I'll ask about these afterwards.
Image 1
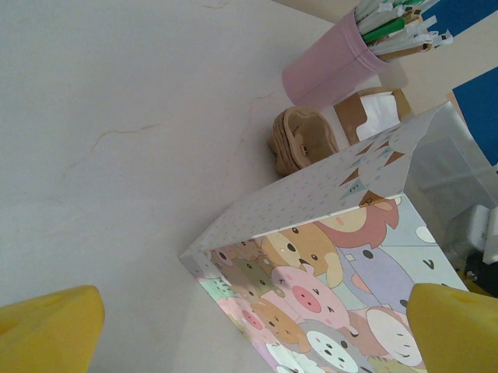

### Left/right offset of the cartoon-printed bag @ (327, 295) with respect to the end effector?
right 5.3 cm

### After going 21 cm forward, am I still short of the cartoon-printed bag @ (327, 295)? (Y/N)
N

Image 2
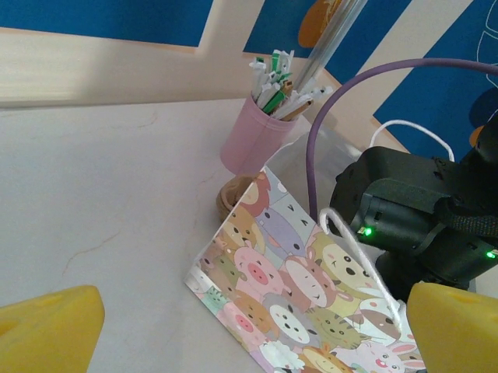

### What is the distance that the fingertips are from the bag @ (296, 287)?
about 20.5 cm

